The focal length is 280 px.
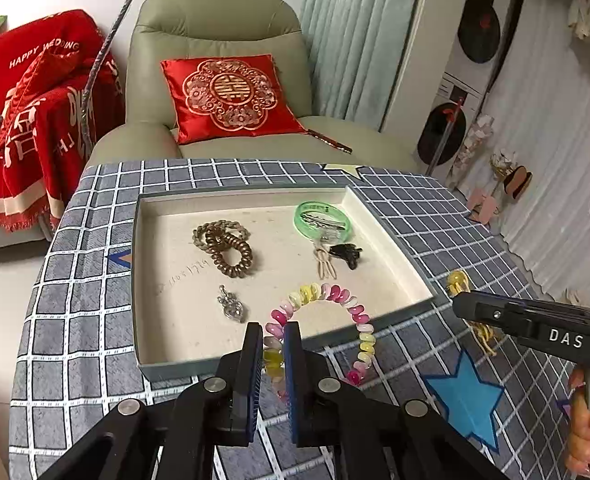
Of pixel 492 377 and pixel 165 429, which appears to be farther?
pixel 492 377

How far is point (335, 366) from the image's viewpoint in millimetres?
224

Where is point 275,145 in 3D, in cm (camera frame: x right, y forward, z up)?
(-5.3, 77.1, 27.3)

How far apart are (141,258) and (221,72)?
2.597 ft

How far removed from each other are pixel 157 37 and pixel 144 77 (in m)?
0.179

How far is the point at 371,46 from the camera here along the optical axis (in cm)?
88.3

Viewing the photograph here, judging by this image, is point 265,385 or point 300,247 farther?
point 300,247

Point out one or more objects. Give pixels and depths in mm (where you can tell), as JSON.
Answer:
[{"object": "bronze spiral hair tie", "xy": [225, 248]}, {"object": "pink-and-yellow bead bracelet", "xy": [319, 306]}, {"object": "checked tablecloth", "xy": [79, 357], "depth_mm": 167}, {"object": "green bangle", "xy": [320, 220]}, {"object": "grey tray", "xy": [162, 368], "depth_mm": 162}, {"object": "small silver pendant", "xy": [231, 304], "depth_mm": 241}]

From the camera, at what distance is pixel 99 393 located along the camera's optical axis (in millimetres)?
154

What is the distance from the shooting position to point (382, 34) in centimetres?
82.5

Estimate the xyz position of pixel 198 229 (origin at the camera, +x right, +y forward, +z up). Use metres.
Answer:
(-0.107, 0.298, 0.012)

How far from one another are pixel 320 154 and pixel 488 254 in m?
0.513

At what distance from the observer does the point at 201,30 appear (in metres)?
0.815

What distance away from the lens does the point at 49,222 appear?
64.7 centimetres

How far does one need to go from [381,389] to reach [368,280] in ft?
0.421

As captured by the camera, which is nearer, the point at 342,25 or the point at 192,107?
the point at 192,107

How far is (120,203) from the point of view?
0.323 meters

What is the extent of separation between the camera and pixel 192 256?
0.276 meters
